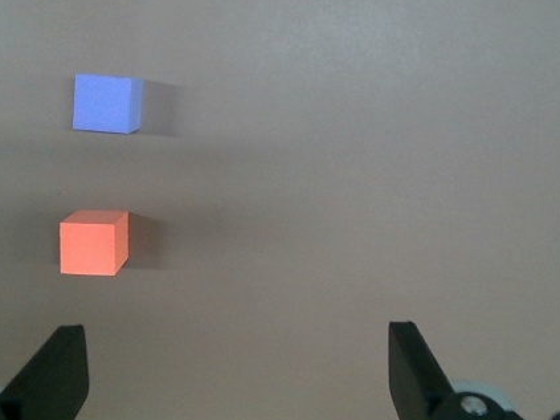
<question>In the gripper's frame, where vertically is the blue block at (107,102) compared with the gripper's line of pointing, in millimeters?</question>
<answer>The gripper's vertical error to the blue block at (107,102), expressed in its own frame, is 60 mm up.</answer>
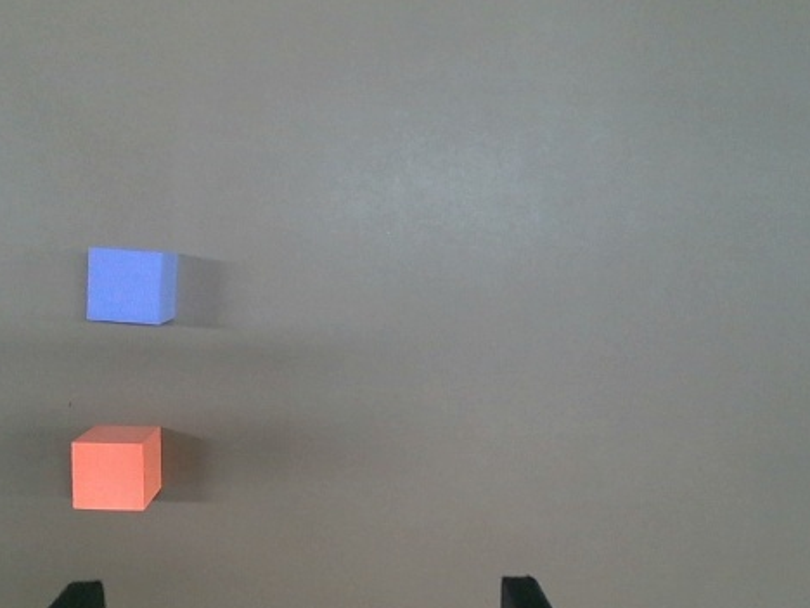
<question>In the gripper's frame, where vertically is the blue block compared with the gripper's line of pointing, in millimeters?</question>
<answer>The gripper's vertical error to the blue block, expressed in its own frame, is 66 mm up.</answer>
